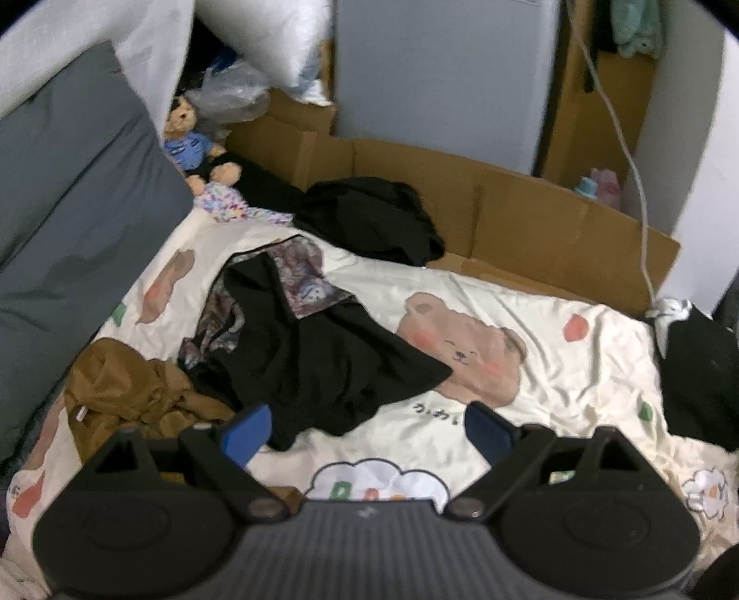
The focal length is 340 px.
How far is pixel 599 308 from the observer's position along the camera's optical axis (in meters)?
0.582

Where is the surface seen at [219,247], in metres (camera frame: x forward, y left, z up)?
(0.568, 0.265, 0.141)

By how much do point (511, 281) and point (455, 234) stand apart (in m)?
0.156

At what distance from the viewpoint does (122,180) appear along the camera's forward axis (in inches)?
16.51

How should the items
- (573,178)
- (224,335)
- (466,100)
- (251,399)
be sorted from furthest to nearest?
1. (573,178)
2. (466,100)
3. (224,335)
4. (251,399)

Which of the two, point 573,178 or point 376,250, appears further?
point 573,178

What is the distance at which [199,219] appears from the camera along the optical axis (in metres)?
0.588

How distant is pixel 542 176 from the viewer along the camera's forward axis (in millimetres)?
781

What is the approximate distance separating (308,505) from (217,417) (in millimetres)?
355

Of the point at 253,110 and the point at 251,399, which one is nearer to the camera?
the point at 251,399

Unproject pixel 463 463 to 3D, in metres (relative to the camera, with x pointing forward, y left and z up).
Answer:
(0.400, -0.123, -0.175)

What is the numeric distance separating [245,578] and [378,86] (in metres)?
0.750

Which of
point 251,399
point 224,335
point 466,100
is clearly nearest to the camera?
point 251,399

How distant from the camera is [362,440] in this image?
41.8 centimetres

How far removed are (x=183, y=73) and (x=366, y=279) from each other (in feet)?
2.141

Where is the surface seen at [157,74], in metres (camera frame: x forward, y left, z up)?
(0.443, 0.413, 0.497)

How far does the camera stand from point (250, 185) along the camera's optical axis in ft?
2.362

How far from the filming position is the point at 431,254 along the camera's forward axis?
695 mm

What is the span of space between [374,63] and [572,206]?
1.570ft

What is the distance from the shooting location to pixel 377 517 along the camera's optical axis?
0.187 feet

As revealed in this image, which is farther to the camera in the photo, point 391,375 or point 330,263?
point 330,263

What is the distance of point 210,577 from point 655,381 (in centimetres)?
71.2

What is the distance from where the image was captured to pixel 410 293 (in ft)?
1.949
